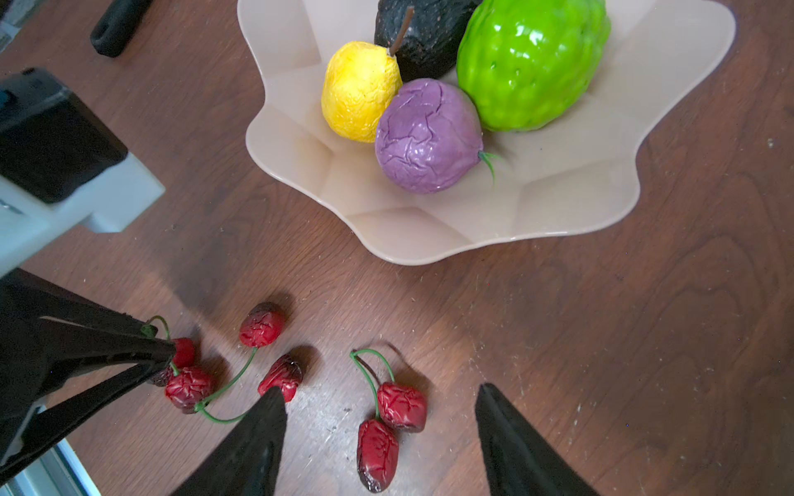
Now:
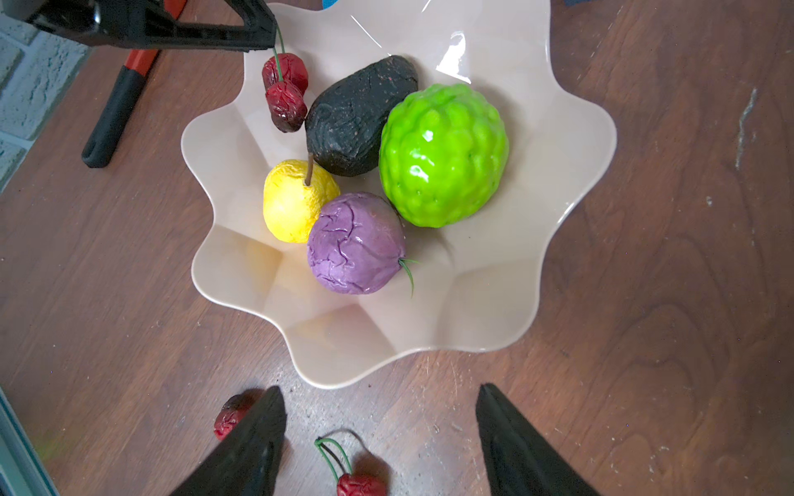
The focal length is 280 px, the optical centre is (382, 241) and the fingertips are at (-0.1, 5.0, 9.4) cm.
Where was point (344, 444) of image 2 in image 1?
[383, 355]
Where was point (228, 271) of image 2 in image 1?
[284, 150]
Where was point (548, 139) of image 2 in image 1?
[640, 49]
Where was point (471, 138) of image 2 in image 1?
[588, 10]
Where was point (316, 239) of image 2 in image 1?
[393, 118]
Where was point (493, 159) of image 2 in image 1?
[596, 49]
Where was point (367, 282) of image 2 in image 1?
[445, 169]
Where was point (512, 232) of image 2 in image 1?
[596, 137]
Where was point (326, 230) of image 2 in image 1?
[408, 106]
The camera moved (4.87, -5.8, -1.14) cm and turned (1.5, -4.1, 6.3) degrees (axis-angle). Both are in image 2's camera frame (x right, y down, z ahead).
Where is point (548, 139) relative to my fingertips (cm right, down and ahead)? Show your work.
In image 1: (640, 49)
Lens distortion: small
Corrected for the turn = (640, 49) rotated by (-1.5, 4.1, -6.3) degrees = (650, 17)
Parallax in y = 17 − 139 = -122 px
Pixels from centre = 17 − 241 = -224 px
Depth = (focal length × move down − pixels from centre × move ahead) ÷ parallax = (280 × (-5.8) − (-224) × (-1.14)) ÷ (-122) = (-1624 − 255.36) ÷ (-122) = -1879.36 ÷ (-122) = 15.4 cm
Right of the camera ≈ 9.2 cm
Down from the camera ≈ -5.3 cm
From the fingertips = (right, down, depth) − fingertips = (9.2, -5.3, 15.4) − (-0.1, 5.0, 9.4) = (9.3, -10.3, 6.0) cm
Between the fingers? no
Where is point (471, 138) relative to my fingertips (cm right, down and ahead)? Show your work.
In image 1: (588, 10)
Lens distortion: small
Corrected for the turn = (588, 10) rotated by (-1.5, 4.1, -6.3) degrees = (588, -13)
Parallax in y = -13 − 138 = -151 px
Pixels from centre = -13 − 241 = -254 px
Depth = (focal length × move down − pixels from centre × move ahead) ÷ parallax = (280 × (-5.8) − (-254) × (-1.14)) ÷ (-151) = (-1624 − 289.56) ÷ (-151) = -1913.56 ÷ (-151) = 12.7 cm
Right of the camera ≈ 4.1 cm
Down from the camera ≈ -4.4 cm
From the fingertips = (right, down, depth) − fingertips = (4.1, -4.4, 12.7) − (-0.1, 5.0, 9.4) = (4.2, -9.4, 3.3) cm
Between the fingers? no
